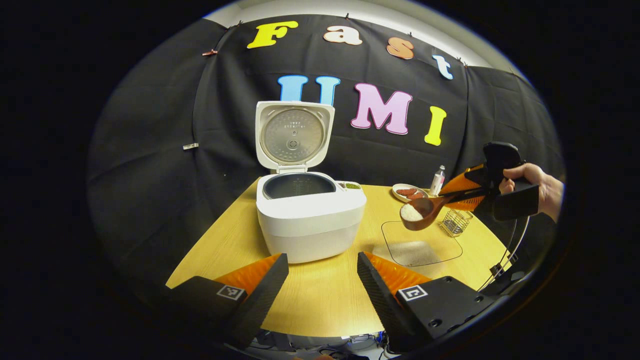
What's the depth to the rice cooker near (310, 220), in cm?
27.6cm
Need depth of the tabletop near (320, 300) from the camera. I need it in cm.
23.9cm
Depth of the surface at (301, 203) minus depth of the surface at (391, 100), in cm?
-41.9cm
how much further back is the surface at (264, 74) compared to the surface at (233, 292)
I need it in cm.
55.9cm
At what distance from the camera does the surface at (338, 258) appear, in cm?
36.4cm
